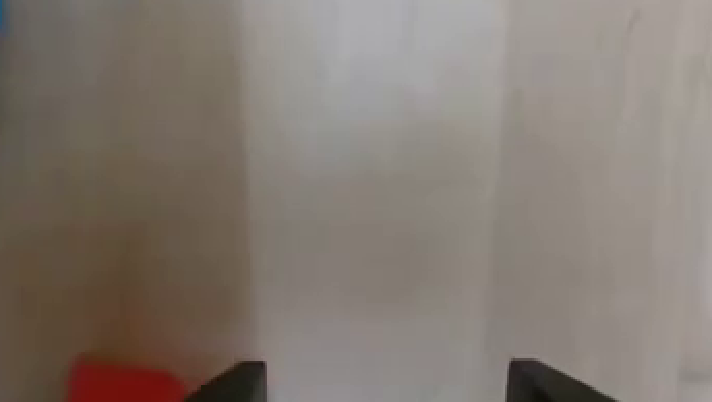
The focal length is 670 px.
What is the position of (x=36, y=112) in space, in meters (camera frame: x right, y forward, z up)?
(-0.051, 0.105, 0.014)

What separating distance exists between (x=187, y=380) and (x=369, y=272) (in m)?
0.040

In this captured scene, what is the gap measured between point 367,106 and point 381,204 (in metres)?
0.018

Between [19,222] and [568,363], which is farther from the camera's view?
[568,363]

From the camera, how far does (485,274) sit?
0.132m

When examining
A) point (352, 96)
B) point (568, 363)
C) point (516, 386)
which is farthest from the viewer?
point (568, 363)

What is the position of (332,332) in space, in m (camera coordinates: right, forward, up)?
(-0.005, 0.126, -0.025)

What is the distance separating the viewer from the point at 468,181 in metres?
0.127

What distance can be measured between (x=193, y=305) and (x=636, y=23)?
0.317 feet

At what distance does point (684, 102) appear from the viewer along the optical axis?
0.136m

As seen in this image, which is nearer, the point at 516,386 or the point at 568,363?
the point at 516,386

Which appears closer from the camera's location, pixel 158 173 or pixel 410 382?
pixel 158 173

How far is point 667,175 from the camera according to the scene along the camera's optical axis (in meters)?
0.138

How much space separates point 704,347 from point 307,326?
92 millimetres

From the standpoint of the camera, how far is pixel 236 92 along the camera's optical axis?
11.2 cm

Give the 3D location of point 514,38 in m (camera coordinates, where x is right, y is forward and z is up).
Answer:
(0.028, 0.123, 0.029)

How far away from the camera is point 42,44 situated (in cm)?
10.3

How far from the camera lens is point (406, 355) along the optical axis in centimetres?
13.2

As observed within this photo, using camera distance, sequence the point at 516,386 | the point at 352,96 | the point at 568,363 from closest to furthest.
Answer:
the point at 516,386 < the point at 352,96 < the point at 568,363

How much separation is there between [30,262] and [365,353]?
63 millimetres

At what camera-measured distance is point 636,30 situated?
0.130 metres

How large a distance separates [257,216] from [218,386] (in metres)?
0.038

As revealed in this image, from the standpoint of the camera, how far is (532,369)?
9.8 cm
